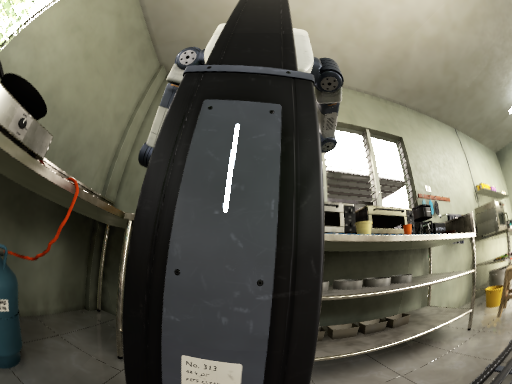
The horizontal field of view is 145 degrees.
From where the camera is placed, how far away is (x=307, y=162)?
0.559ft

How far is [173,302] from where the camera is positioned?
0.125 metres

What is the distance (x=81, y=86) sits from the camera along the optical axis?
0.988 m

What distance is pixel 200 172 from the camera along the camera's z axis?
161mm

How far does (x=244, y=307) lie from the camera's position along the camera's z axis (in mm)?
127

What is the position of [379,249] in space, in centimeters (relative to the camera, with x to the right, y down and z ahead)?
(102.0, 47.5, 141.3)

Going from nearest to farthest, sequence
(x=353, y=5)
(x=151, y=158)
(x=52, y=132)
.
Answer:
1. (x=151, y=158)
2. (x=52, y=132)
3. (x=353, y=5)

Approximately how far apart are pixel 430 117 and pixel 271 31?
11.873ft

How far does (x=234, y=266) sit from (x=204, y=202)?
53 mm

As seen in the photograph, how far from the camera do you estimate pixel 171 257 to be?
0.447ft

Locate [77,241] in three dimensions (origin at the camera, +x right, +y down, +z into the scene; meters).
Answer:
(-1.449, 0.402, 1.158)

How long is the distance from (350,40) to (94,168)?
9.319 feet

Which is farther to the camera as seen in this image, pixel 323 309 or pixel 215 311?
pixel 323 309

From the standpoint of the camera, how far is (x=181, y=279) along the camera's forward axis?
0.131 meters

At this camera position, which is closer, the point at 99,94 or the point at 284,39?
the point at 284,39

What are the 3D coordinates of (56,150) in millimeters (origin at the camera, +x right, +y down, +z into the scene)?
(-1383, -288, 895)

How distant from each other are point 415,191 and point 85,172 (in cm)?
327.2

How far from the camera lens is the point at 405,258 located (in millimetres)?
1550

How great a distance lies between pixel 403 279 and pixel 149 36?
3.421m

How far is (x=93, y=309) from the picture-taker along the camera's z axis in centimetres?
117.2

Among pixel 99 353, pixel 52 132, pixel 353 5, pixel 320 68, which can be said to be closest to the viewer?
pixel 320 68

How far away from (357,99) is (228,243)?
109.19 inches

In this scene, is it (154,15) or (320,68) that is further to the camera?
(154,15)
